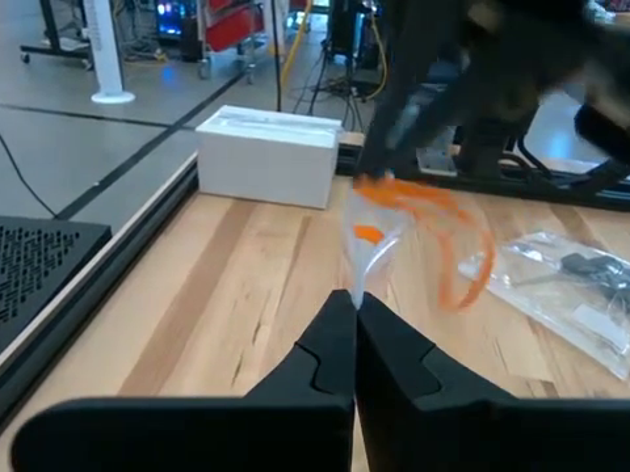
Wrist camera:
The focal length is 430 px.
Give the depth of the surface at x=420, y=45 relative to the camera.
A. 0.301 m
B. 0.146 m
B.

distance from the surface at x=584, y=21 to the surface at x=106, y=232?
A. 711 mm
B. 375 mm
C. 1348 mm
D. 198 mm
A.

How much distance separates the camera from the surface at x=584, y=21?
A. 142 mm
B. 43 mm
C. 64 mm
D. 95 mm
A.

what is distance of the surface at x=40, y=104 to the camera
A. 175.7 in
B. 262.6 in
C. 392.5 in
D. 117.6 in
D.

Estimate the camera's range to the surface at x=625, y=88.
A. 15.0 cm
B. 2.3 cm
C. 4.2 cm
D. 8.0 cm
A.

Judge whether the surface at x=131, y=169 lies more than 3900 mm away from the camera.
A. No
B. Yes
A.

